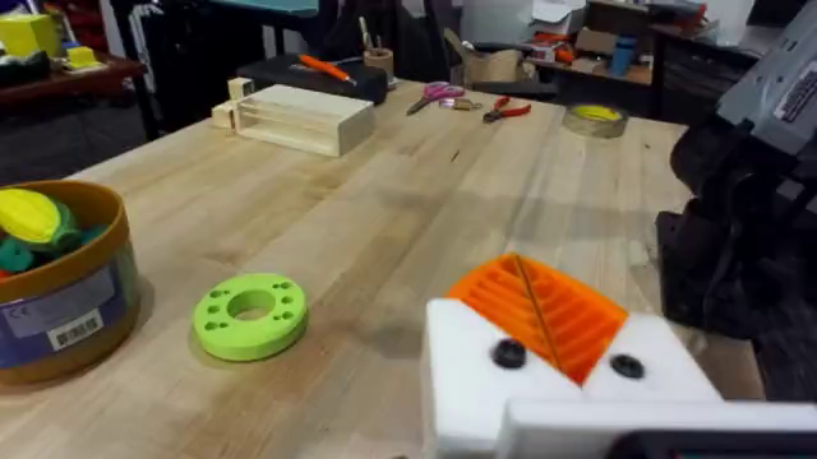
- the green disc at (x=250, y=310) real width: 3 inches
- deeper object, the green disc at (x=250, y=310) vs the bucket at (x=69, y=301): The green disc
